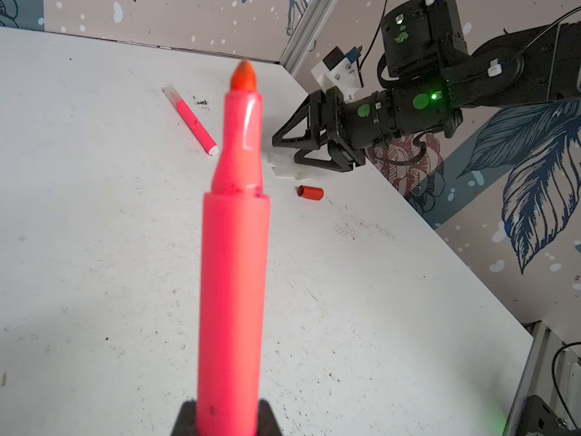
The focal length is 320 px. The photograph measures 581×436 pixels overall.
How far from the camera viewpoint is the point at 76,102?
35.5 centimetres

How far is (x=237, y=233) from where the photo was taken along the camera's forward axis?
6.3cm

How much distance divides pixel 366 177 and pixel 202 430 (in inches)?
24.71

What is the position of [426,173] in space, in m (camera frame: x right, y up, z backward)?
(0.263, 0.083, -0.730)

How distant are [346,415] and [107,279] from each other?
0.249 meters

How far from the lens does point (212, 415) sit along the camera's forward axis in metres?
0.065

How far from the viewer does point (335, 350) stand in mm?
353

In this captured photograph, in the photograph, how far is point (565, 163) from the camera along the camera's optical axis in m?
0.607

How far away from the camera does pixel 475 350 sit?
1.644 ft

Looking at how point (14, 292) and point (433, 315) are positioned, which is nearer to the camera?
point (14, 292)

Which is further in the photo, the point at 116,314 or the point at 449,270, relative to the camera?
the point at 449,270

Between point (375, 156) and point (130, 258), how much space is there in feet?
2.069

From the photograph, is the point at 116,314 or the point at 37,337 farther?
the point at 116,314

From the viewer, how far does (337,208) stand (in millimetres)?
535

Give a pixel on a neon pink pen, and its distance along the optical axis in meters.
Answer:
[233, 299], 0.064 meters

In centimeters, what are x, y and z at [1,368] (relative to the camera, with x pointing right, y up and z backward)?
(-18.9, -9.2, -17.4)

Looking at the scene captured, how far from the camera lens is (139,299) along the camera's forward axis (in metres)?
0.258

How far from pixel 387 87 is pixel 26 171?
0.407 metres
